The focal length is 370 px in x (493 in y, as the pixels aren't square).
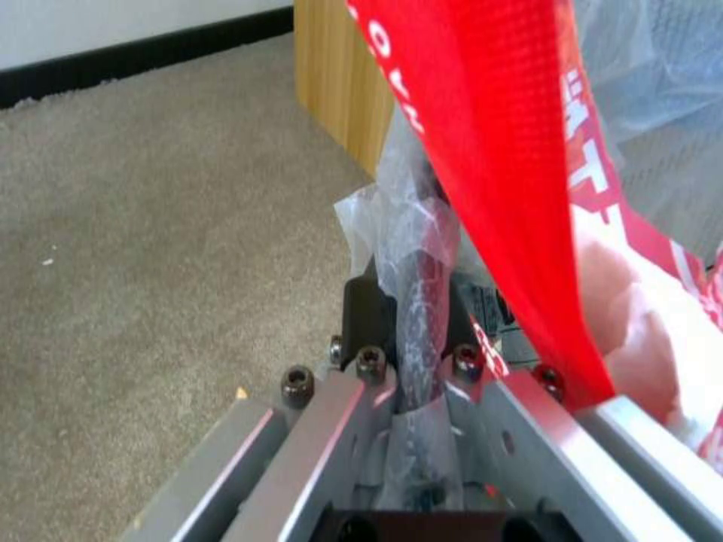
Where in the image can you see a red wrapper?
[497,165]

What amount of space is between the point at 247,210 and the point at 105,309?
0.22 metres

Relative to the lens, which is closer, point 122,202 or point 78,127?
point 122,202

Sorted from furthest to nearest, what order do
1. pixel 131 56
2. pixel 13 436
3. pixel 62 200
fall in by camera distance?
pixel 131 56 > pixel 62 200 > pixel 13 436

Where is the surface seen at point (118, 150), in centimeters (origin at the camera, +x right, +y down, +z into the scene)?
(-43.1, -16.2, 64.0)

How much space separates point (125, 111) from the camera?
2.321ft

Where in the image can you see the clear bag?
(406, 249)

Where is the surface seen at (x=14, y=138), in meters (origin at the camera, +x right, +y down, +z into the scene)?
(-0.604, -0.175, 0.627)

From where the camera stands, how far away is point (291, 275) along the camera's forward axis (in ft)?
1.72

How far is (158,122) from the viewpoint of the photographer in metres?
0.70

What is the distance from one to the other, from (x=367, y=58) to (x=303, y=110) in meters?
0.23

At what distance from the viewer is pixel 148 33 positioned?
2.550 ft

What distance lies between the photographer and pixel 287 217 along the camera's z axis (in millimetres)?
589

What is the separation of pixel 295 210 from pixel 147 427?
317 millimetres

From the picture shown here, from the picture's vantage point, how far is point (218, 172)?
2.083ft

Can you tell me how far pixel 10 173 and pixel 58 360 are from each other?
13.00 inches

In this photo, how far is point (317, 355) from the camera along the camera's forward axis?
1.509ft

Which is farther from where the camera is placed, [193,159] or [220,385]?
[193,159]

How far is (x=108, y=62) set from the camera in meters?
0.74
